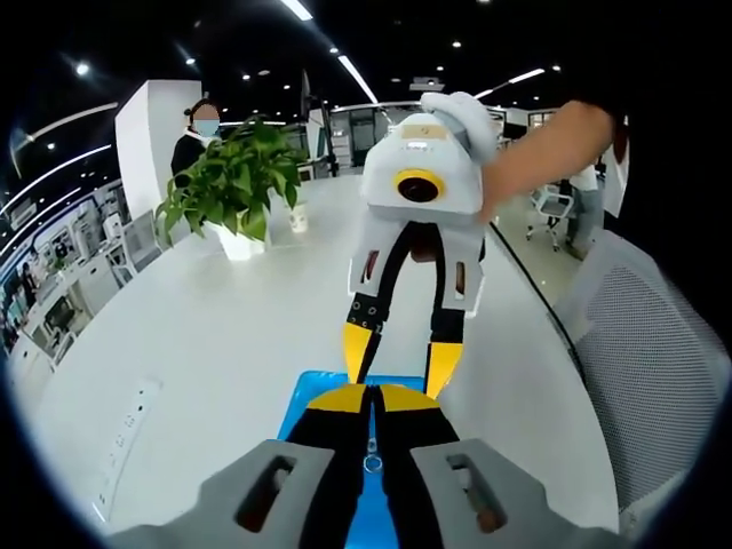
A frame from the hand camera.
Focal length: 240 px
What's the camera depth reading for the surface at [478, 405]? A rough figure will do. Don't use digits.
Twenty-one centimetres.
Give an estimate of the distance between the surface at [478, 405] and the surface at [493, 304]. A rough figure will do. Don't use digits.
Eighteen centimetres.
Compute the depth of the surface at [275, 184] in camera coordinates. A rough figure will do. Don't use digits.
Forty-nine centimetres.
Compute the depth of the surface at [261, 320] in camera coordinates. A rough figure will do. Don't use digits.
Thirty-six centimetres.
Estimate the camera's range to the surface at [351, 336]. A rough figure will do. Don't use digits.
Sixteen centimetres.
